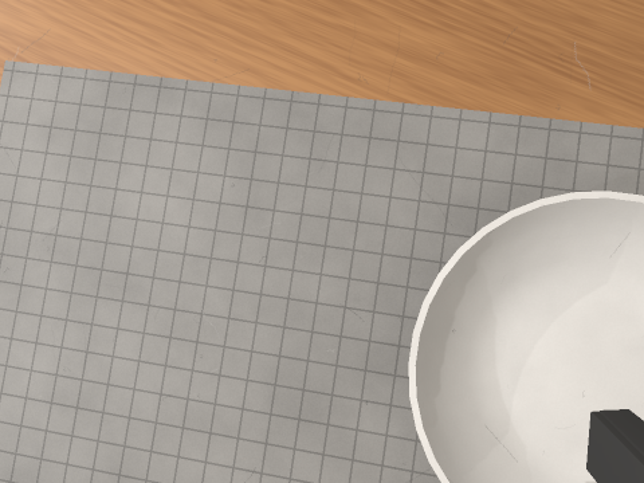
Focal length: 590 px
Depth of the bowl near (585, 341) from the viewer? I need it in centimetres. Round it. Return JSON.
Answer:
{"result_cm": 28}
What distance is the spot at pixel (514, 447) from the camera at? I need it in centimetres. Round it. Return JSON.
Answer:
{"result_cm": 27}
In this picture, how far from the camera is the spot at pixel (573, 35)? I need it in centimetres. Round it. Return JSON.
Answer:
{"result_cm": 29}
Can you measure the bowl near (585, 341) to the spot at pixel (619, 401)? I need it in centimetres. Round it. Return JSON.
Answer:
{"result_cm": 3}
Camera-to-spot at pixel (305, 129) range? I need it in centimetres. Round it. Return JSON.
Answer:
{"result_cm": 31}
